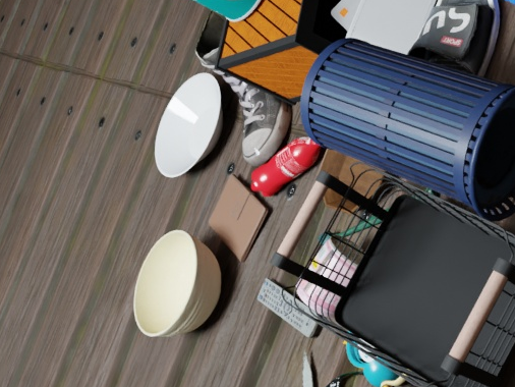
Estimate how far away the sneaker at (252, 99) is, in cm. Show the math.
Edge pixels: (212, 13), (275, 153)
Actual span parallel to the image plane ≈ 22.1 cm
Apparent span = √((275 − 212)² + (153 − 13)²) = 154 px
Focal length ≈ 930 px
Depth = focal length × actual span / apparent span = 930 × 22.1 / 154 = 133.5 cm
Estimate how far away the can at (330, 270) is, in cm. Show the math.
Edge pixels: (346, 255), (310, 311)
Actual span parallel to the image plane ≈ 7.8 cm
Apparent span = √((346 − 310)² + (311 − 255)²) = 67 px
Depth = focal length × actual span / apparent span = 930 × 7.8 / 67 = 108.3 cm
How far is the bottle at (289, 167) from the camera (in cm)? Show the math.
Edge pixels: (253, 191), (316, 143)
Actual span parallel to the image plane ≈ 10.7 cm
Apparent span = √((316 − 253)² + (191 − 143)²) = 79 px
Depth = focal length × actual span / apparent span = 930 × 10.7 / 79 = 126.0 cm
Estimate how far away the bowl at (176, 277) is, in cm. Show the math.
Edge pixels: (176, 230), (176, 335)
Actual span parallel to the image plane ≈ 14.9 cm
Apparent span = 335 − 230 = 105 px
Depth = focal length × actual span / apparent span = 930 × 14.9 / 105 = 132.0 cm
